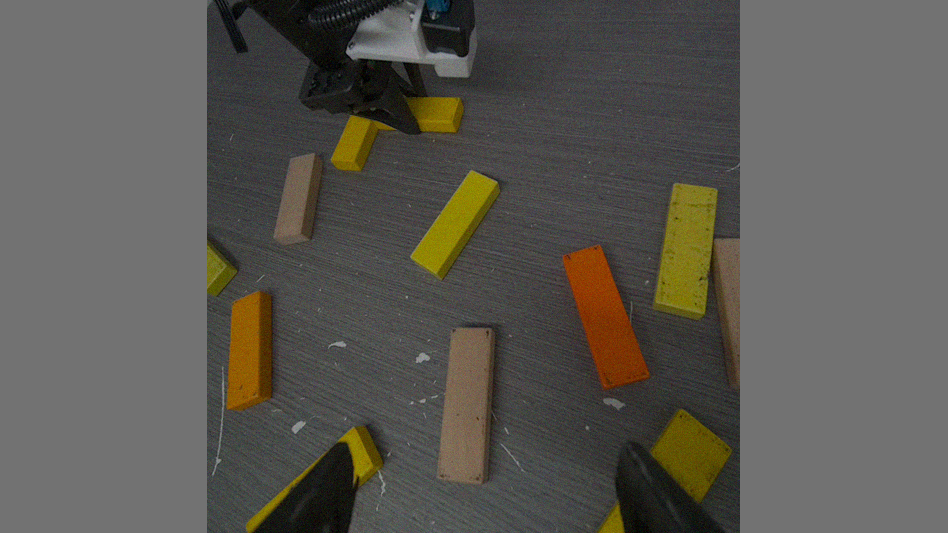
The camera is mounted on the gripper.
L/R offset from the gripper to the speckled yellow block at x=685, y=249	right: 12.7 centimeters
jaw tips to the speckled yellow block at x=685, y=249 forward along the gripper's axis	15.6 centimeters
